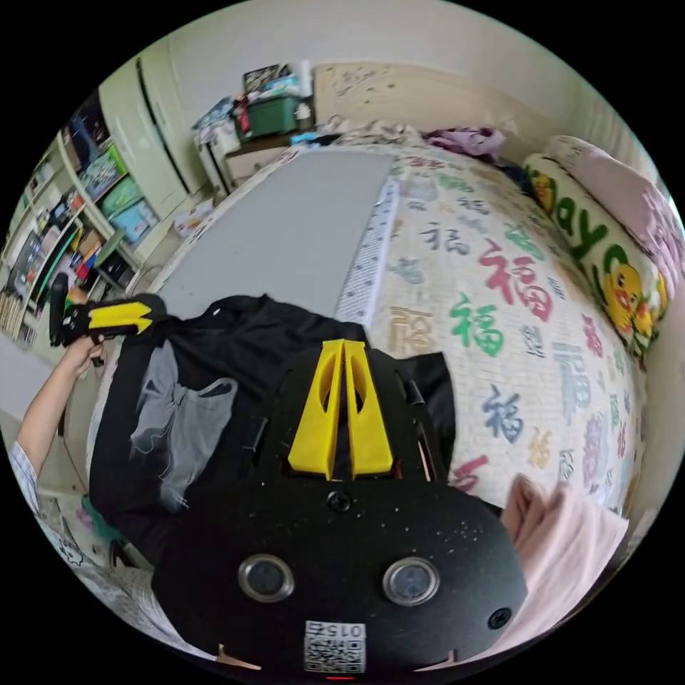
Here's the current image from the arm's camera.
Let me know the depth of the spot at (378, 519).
0.040 m
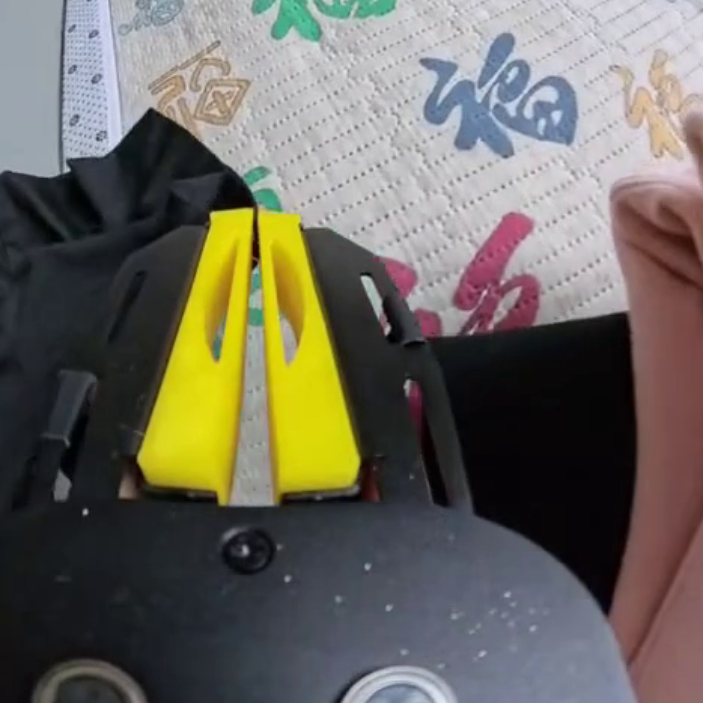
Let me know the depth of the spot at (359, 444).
0.072 m
